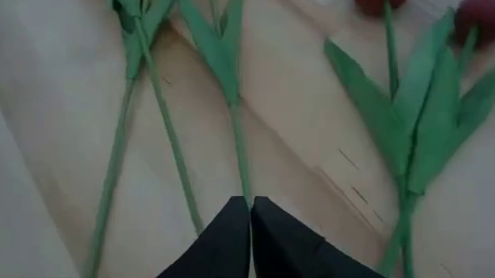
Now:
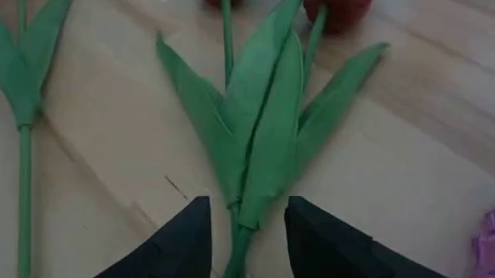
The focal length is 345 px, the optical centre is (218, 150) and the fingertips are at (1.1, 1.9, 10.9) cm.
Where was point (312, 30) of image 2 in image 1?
[464, 47]
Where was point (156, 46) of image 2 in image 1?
[324, 46]
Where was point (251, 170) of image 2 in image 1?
[417, 153]
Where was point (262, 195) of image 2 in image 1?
[427, 171]
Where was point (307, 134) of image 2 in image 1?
[460, 131]
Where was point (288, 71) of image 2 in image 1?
[445, 80]
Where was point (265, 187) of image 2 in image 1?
[429, 166]
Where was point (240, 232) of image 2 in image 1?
[408, 197]
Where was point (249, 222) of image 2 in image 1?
[416, 189]
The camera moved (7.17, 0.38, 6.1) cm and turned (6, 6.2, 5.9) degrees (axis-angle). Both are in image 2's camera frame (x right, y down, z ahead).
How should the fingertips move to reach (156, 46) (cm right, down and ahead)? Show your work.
Match in image 1: (324, 46)
Lens distortion: small
Without the rotation = (324, 46) rotated by (-6, -6.2, -5.9) degrees = (273, 79)
Shift in x = 273 - 156 = 117 px
Pixels from centre = 273 - 218 = 55 px
Depth = (focal length * move right - pixels from centre * move ahead) / shift = (345 * 7.17 - 55 * 6.1) / 117 = (2473.65 - 335.5) / 117 = 2138.15 / 117 = 18.3 cm
Right of the camera = (x - centre x) * depth / focal length = (156 - 218) * 18.3 / 345 = -3.3 cm
Down from the camera = (y - centre y) * depth / focal length = (46 - 150) * 18.3 / 345 = -5.5 cm
From the fingertips = (right, down, depth) - fingertips = (-3.3, -5.5, 18.3) - (1.1, 1.9, 10.9) = (-4.4, -7.4, 7.4) cm
Between the fingers? no
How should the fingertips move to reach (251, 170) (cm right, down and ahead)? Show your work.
Match in image 1: (417, 153)
Lens distortion: small
Without the rotation = (417, 153) rotated by (-6, -6.2, -5.9) degrees = (372, 170)
Shift in x = 372 - 251 = 121 px
Pixels from centre = 372 - 218 = 154 px
Depth = (focal length * move right - pixels from centre * move ahead) / shift = (345 * 7.17 - 154 * 6.1) / 121 = (2473.65 - 939.4) / 121 = 1534.25 / 121 = 12.7 cm
Right of the camera = (x - centre x) * depth / focal length = (251 - 218) * 12.7 / 345 = 1.2 cm
Down from the camera = (y - centre y) * depth / focal length = (170 - 150) * 12.7 / 345 = 0.7 cm
From the fingertips = (right, down, depth) - fingertips = (1.2, 0.7, 12.7) - (1.1, 1.9, 10.9) = (0.1, -1.2, 1.8) cm
Between the fingers? no
